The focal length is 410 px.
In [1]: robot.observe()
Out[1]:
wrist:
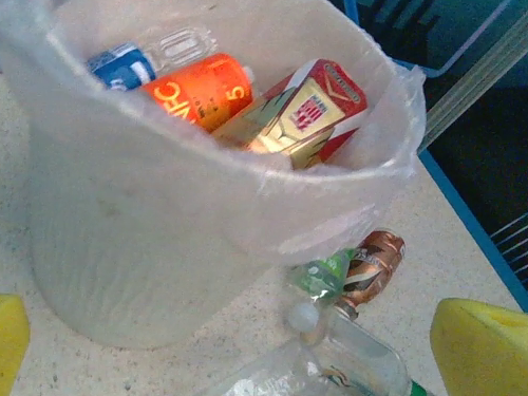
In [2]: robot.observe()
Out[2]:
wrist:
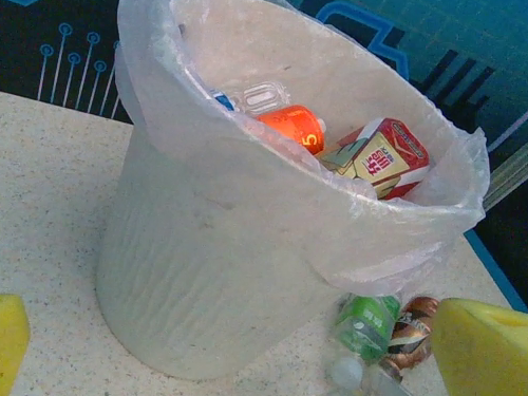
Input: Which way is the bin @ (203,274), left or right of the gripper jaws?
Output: I'm going with left.
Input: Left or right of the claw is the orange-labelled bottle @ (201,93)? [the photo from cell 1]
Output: Left, as far as I can tell.
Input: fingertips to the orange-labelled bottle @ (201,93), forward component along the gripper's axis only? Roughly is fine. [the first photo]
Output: Approximately 22 centimeters.
